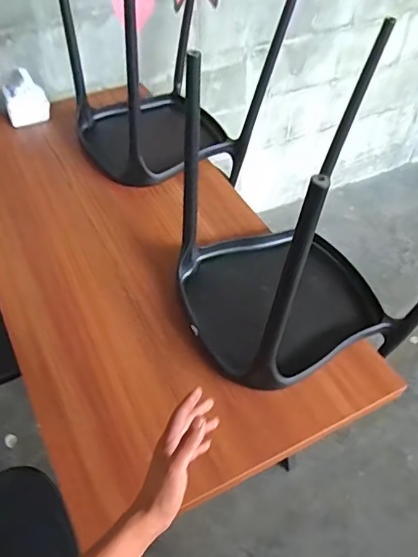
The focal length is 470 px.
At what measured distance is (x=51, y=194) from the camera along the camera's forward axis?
119.4cm

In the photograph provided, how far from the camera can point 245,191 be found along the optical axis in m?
2.078

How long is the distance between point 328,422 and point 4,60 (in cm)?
124.4

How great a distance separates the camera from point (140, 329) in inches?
36.78

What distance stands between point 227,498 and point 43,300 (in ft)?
2.895

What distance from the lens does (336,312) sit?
91.9 centimetres

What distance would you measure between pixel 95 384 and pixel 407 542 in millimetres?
1107

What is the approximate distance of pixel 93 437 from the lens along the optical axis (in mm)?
788

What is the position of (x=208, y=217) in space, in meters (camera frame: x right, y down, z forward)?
(-0.003, -0.141, 1.138)

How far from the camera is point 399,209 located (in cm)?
236.6

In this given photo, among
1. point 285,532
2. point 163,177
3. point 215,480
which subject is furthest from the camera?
point 285,532

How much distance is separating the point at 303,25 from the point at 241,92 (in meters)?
0.306

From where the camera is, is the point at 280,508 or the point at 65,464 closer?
the point at 65,464

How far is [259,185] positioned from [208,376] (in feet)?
4.526

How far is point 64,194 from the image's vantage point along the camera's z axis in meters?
1.196

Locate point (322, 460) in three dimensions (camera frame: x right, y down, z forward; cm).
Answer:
(36.2, 58.7, 149.5)

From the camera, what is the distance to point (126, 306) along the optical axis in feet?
3.179

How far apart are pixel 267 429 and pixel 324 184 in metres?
0.460

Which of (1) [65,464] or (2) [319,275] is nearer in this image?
(1) [65,464]

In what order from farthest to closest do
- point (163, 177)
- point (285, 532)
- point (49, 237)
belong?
point (285, 532)
point (163, 177)
point (49, 237)

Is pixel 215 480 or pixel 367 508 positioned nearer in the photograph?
pixel 215 480

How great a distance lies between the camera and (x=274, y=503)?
141.7 centimetres

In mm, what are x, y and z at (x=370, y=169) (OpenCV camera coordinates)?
(824, -552, 2487)
